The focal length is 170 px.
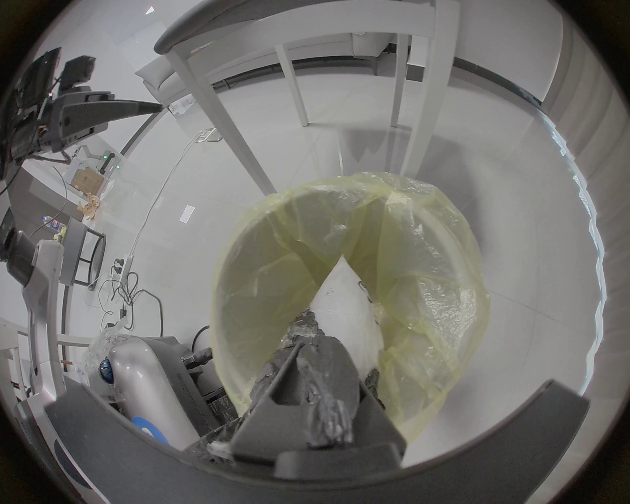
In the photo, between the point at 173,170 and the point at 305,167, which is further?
the point at 173,170

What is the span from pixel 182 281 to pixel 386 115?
94.3 centimetres

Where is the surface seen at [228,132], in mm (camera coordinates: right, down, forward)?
(-159, -222, 254)

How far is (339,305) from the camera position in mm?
119

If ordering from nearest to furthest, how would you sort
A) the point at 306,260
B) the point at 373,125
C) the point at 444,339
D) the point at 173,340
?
the point at 444,339
the point at 306,260
the point at 173,340
the point at 373,125

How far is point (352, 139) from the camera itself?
1.635ft

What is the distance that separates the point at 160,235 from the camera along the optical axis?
0.570 metres

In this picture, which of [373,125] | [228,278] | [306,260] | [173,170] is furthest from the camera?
[173,170]

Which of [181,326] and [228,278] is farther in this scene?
[181,326]

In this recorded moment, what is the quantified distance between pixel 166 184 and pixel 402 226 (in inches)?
43.14

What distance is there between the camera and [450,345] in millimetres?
99

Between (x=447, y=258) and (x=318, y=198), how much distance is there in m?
0.127

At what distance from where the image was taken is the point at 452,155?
406 mm

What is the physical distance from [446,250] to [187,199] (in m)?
0.824

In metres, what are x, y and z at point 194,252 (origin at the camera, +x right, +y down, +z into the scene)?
(-0.395, -0.001, 0.490)

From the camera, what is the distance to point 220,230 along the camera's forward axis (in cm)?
49.0

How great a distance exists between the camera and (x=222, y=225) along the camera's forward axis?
1.623 feet

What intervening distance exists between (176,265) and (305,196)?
1.922 feet

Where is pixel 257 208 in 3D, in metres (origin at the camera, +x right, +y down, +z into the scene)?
(-0.060, -0.046, 0.172)

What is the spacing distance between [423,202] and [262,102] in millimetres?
1081

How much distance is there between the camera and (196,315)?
16.48 inches

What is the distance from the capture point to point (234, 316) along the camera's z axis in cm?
15.2
